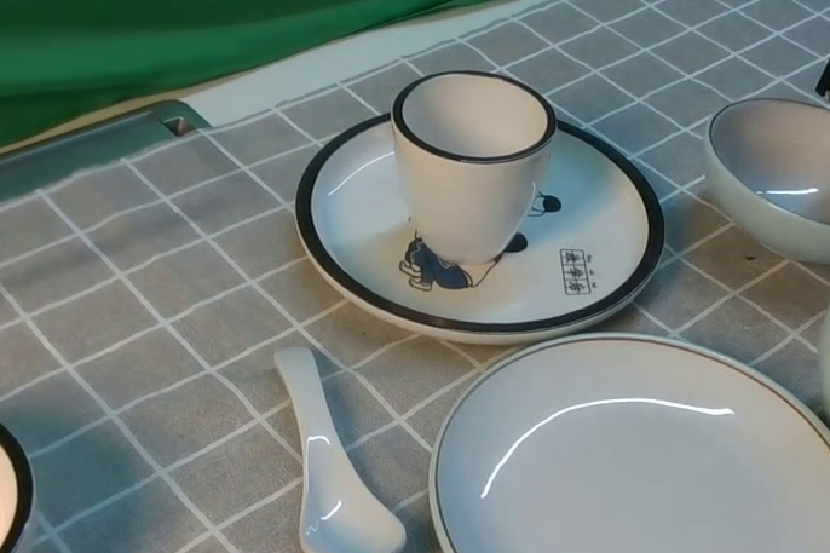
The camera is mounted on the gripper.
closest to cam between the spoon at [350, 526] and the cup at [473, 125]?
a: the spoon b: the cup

a

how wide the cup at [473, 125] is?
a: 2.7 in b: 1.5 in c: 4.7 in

a

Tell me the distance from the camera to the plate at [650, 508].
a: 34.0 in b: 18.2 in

b

